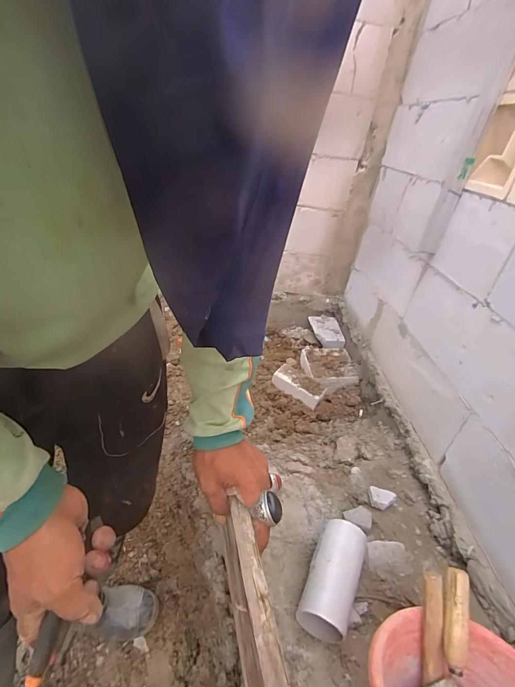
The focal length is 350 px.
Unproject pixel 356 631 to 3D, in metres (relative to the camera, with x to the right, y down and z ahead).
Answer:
(0.184, 0.543, 0.644)

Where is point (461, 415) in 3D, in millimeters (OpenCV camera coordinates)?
(491, 176, 864)

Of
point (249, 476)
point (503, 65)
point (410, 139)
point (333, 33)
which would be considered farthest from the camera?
point (410, 139)

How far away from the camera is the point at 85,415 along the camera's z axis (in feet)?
1.434

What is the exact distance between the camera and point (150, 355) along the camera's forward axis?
48.0cm

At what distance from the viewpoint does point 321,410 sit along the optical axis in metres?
1.330

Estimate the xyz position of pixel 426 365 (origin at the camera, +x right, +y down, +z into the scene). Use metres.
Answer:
(0.482, 0.068, 1.029)

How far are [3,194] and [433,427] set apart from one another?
3.359 ft

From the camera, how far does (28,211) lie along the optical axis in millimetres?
203

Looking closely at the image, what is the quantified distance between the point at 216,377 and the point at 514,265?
70.4 cm

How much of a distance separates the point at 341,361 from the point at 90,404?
1.180 meters

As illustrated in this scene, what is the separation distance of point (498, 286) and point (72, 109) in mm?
874

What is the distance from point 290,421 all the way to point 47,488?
1.035 metres

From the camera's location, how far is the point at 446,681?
1.697 feet

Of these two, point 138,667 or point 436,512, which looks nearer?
point 138,667

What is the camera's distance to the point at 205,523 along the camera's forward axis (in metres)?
0.804

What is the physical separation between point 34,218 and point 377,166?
154.5cm

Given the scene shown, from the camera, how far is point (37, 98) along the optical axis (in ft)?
0.543

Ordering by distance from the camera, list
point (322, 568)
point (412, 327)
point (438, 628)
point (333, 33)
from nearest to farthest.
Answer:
point (333, 33)
point (438, 628)
point (322, 568)
point (412, 327)

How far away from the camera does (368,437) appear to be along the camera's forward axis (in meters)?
1.123

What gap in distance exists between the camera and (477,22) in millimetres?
960

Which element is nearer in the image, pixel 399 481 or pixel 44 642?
pixel 44 642

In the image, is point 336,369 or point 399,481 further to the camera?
point 336,369
